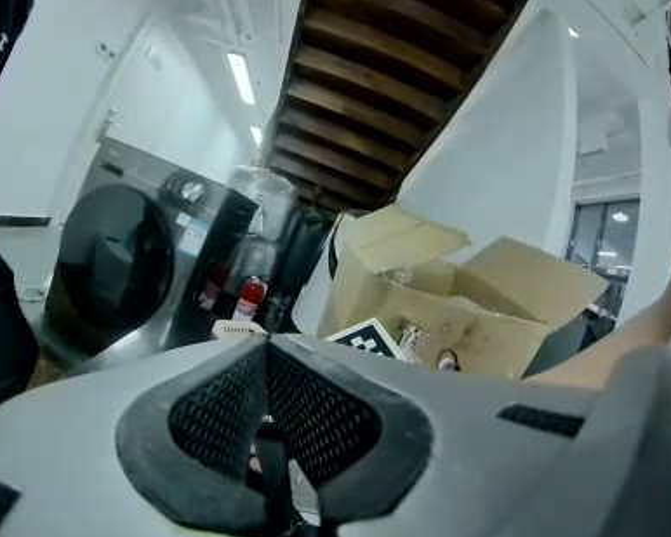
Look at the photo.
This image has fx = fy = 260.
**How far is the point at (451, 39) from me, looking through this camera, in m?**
1.221m.

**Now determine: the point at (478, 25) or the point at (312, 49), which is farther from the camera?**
The point at (312, 49).

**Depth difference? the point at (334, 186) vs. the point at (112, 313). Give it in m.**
1.795m.

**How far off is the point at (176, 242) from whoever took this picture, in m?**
0.710m.

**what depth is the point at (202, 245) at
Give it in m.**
0.732m.

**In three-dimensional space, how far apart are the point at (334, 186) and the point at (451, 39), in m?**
1.595m.

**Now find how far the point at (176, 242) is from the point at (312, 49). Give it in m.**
1.672m.

